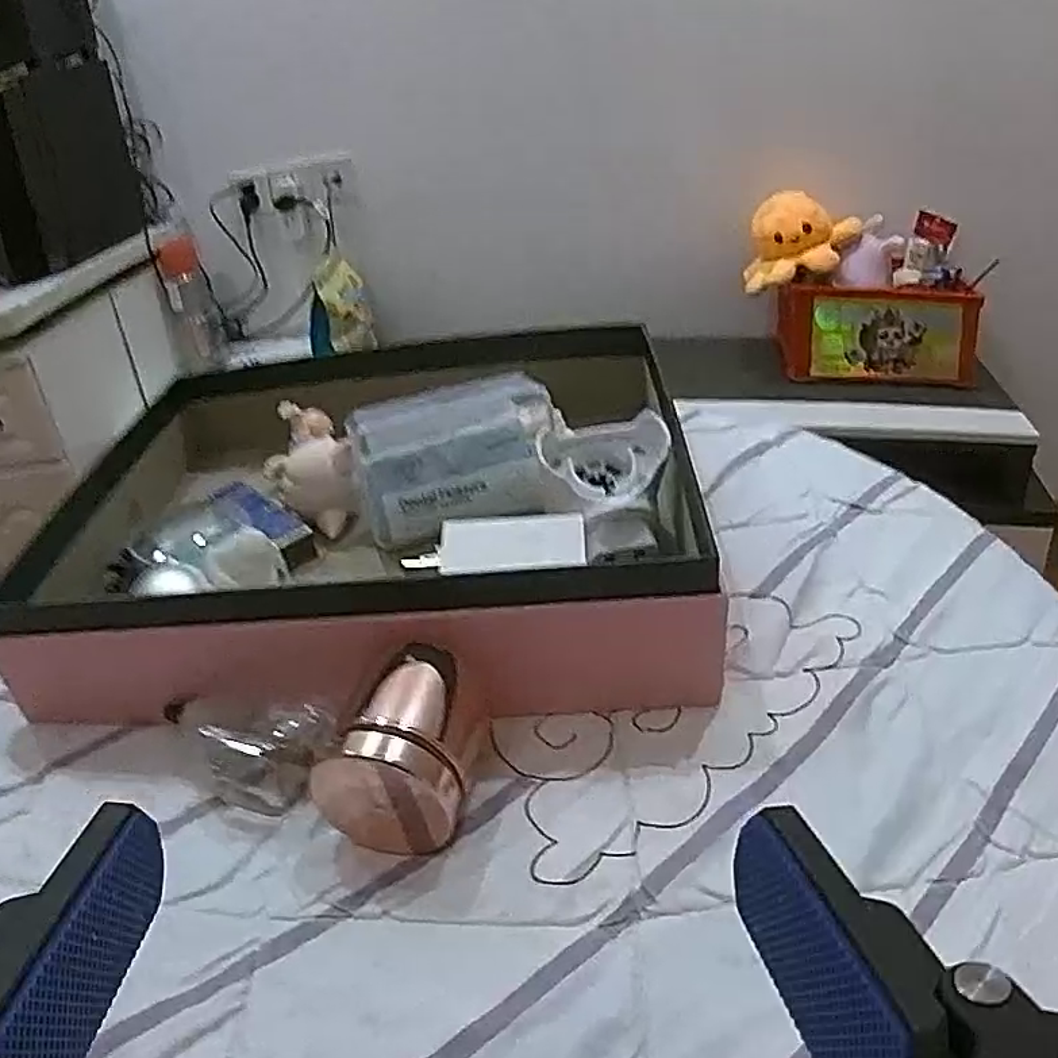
Which side of the rose-gold bottle located at (395, 783), left or right, should a spoon go if it must sit between the rose-gold bottle located at (395, 783) and the orange plush in the picture?
right
Would turning the camera right swing it toward or away from the orange plush?
toward
If the rose-gold bottle located at (395, 783) is ranked as less distant from the camera than the orange plush, is that ranking correct or wrong?
correct
Which is nearer to bumping into the bottom border of the picture: the rose-gold bottle located at (395, 783) or the orange plush?
the rose-gold bottle
If the orange plush were put where the rose-gold bottle located at (395, 783) is and the rose-gold bottle located at (395, 783) where the orange plush is, would the rose-gold bottle located at (395, 783) be moving toward the camera?
no
